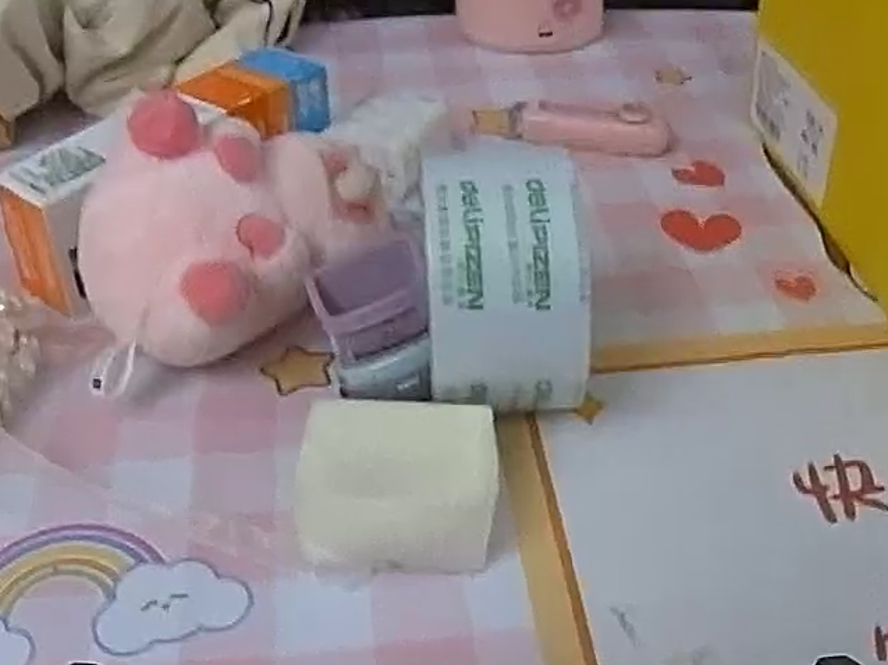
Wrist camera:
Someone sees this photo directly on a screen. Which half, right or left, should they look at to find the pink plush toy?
left
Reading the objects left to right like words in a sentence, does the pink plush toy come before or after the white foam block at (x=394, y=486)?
before
